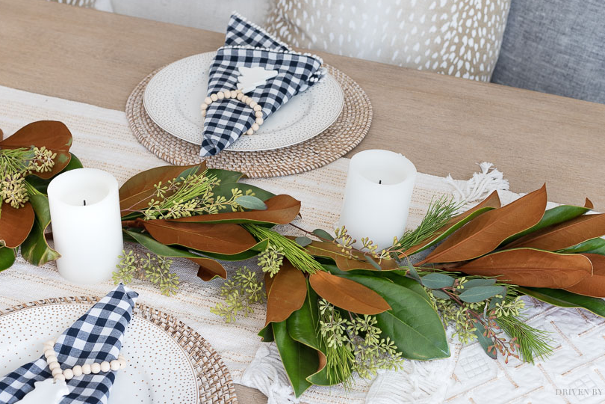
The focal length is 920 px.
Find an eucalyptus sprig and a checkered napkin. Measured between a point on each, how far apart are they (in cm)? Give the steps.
Eucalyptus sprig: at (147, 271), depth ~ 107.7 cm
Checkered napkin: at (267, 94), depth ~ 131.9 cm
Offset in the image plane ~ 26.2 cm
Depth offset = 131.9 - 107.7 = 24.2 cm
Total distance = sqrt(offset in the image plane**2 + depth offset**2) = sqrt(26.2**2 + 24.2**2) = 35.7 cm
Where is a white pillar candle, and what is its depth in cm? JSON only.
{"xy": [85, 224], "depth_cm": 100.3}
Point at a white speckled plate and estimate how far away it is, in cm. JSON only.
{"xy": [273, 134], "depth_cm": 128.7}
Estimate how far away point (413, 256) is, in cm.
110.0
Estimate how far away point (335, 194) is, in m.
1.234
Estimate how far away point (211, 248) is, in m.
1.054
